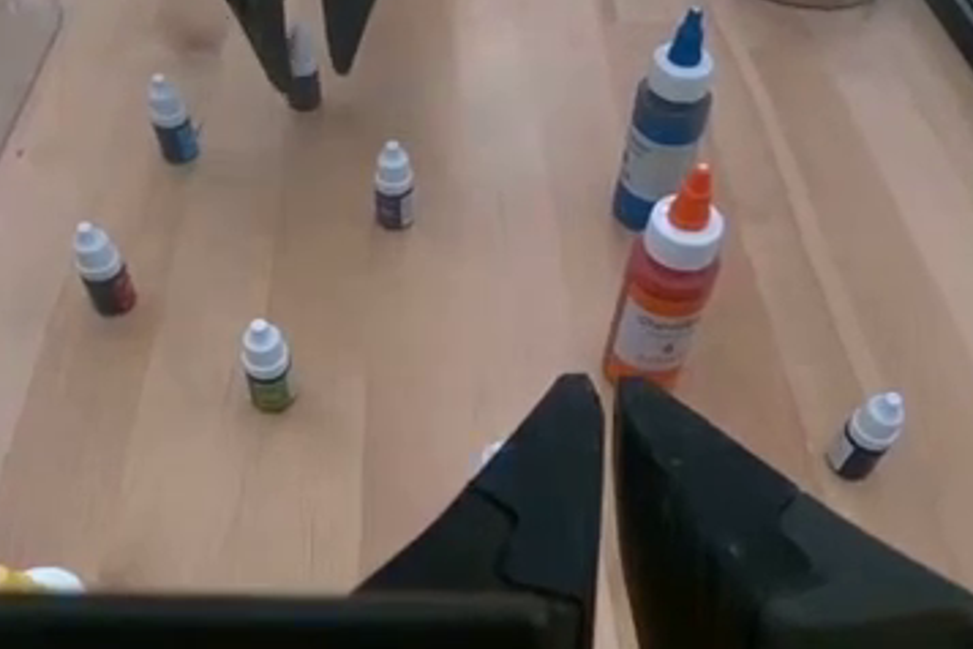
**Question:** To carry the small dark bottle at pixel [104, 271] over to the tiny white-capped bottle at pixel [868, 440], should the arm head toward the right side of the frame?
**Answer:** yes

**Question:** If the photo were cut along a vertical line running between the small dark bottle at pixel [104, 271] and the tiny white-capped bottle at pixel [868, 440], which piece would hold the tiny white-capped bottle at pixel [868, 440], the right or left one?
**Answer:** right

**Question:** If y coordinates were measured upward from the bottom edge of the photo, which of the small dark bottle at pixel [104, 271] or the tiny white-capped bottle at pixel [868, 440] would have the larger y?
**Answer:** the small dark bottle

